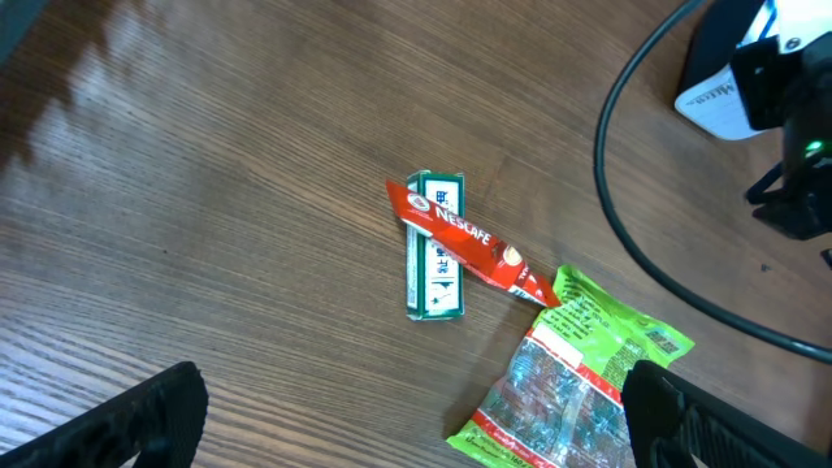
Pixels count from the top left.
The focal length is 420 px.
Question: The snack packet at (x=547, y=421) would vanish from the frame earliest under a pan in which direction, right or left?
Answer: left

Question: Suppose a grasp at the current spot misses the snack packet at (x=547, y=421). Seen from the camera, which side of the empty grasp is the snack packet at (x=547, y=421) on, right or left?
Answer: right

